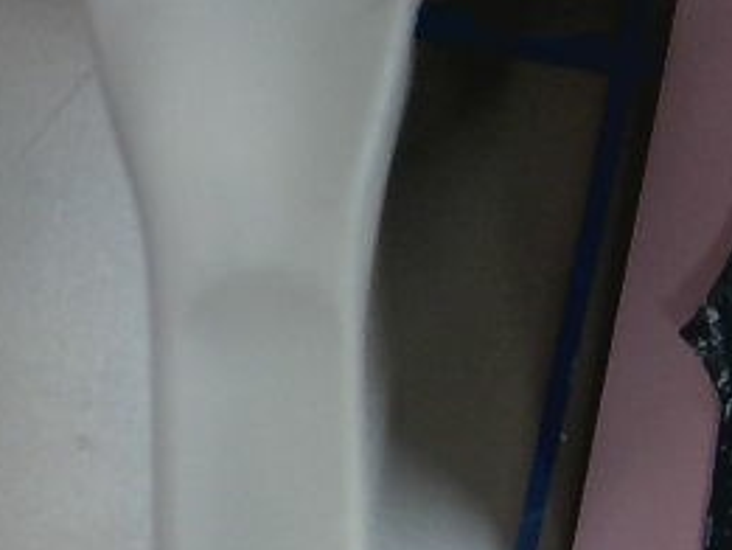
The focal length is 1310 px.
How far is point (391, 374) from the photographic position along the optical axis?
0.356 metres

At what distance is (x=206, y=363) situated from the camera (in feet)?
0.452

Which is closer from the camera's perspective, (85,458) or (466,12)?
(85,458)

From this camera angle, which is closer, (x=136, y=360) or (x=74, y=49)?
(x=74, y=49)

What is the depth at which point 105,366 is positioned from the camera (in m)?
0.297

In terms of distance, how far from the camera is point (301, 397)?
138mm

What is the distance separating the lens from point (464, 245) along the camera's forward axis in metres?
0.362

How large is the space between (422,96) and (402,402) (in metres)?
0.083

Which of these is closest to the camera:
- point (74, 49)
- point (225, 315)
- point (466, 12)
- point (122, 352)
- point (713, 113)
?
point (225, 315)

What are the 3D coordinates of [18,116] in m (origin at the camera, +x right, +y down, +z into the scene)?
(-0.072, -0.033, 0.268)

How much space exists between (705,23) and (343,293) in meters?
0.263

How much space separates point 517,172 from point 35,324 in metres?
0.147

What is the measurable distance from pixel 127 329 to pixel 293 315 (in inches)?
6.57

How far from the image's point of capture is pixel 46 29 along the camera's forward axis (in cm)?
26.7

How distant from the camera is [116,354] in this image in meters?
0.298

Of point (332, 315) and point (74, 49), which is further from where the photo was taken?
point (74, 49)

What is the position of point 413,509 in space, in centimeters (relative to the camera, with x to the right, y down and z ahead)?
(1.3, 6.6, 37.4)

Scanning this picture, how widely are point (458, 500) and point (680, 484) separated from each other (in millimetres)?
61

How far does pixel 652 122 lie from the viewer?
0.395 meters

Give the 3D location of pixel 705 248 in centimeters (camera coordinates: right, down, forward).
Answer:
(9.1, -0.7, 37.2)

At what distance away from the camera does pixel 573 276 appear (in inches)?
15.43

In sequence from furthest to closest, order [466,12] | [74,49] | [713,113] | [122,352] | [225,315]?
[713,113] > [466,12] > [122,352] > [74,49] > [225,315]
